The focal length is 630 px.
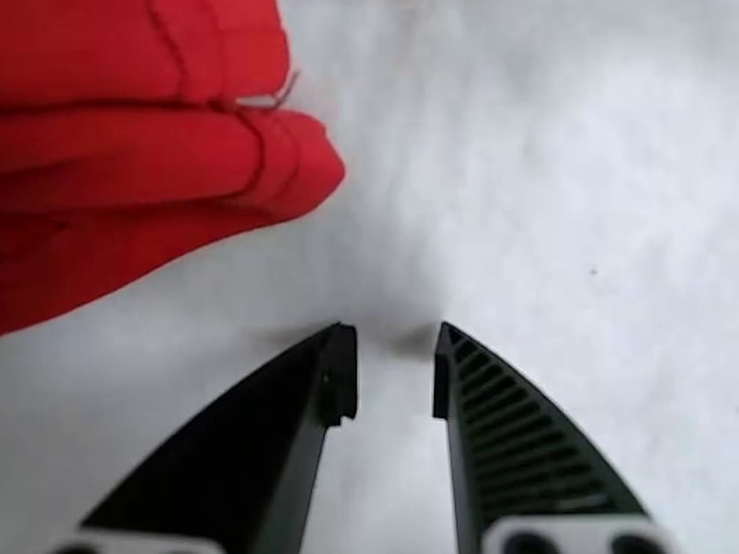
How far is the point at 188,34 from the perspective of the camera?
7.8cm

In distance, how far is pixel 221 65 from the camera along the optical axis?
80 millimetres

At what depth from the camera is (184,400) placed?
0.452ft

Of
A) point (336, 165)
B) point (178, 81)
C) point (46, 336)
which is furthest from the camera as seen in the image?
point (46, 336)

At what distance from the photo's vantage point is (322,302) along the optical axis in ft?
0.417

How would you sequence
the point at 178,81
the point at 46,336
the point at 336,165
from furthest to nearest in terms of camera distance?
the point at 46,336
the point at 336,165
the point at 178,81

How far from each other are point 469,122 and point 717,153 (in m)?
0.044

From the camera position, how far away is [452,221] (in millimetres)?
119

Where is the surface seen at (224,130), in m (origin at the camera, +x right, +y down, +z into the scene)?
(-0.019, -0.020, 0.084)

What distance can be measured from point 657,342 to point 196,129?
3.77 inches

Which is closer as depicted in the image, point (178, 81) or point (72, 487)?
point (178, 81)

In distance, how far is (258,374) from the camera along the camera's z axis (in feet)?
0.374

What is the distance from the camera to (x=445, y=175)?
0.116 metres

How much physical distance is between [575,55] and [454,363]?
0.058 metres

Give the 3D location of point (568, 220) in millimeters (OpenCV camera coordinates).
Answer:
(37, -11, 117)

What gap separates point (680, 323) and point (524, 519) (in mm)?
65

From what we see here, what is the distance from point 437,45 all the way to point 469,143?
0.018m

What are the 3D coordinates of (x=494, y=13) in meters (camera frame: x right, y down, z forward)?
(0.021, -0.045, 0.106)

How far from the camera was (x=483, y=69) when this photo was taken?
109mm

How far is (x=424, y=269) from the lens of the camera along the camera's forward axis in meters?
0.123

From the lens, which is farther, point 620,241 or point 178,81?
point 620,241

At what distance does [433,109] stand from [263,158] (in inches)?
1.46

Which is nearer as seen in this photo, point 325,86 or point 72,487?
point 325,86
